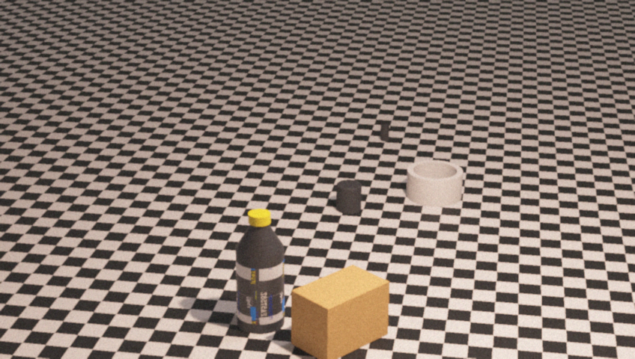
Prompt: As seen in the photo, which lies farther from the camera: the cylinder near (348, 197) or the box near (339, 313)?
Response: cylinder

Prompt: Camera-to-bottle near (260, 277) range in m?
Response: 1.59

Prompt: How far does the point at (540, 316) lie from the point of view of this shot in m?
Response: 1.67

Prompt: What's the length of the vector from the point at (540, 316) to the bottle near (260, 277) in m?
Response: 0.41

